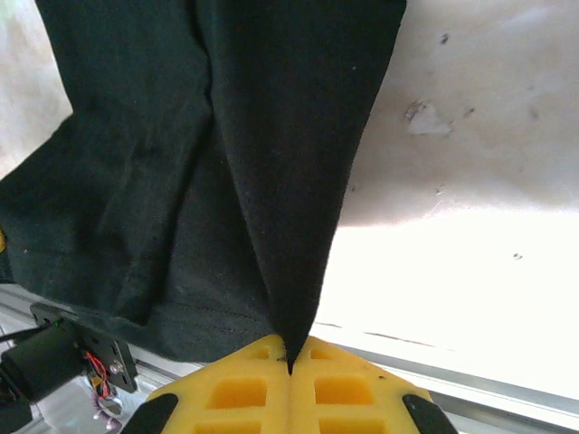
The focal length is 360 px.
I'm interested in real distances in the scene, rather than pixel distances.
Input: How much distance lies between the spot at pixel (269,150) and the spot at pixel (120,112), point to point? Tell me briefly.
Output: I'd say 13.6 centimeters.
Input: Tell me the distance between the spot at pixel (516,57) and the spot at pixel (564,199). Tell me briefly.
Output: Somewhere around 4.9 centimeters.
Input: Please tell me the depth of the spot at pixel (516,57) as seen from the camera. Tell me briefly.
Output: I'd estimate 11.1 centimeters.
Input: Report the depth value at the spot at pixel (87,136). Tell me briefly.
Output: Depth: 23.8 centimeters.
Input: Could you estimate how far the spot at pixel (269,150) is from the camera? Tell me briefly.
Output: Its depth is about 13.7 centimeters.
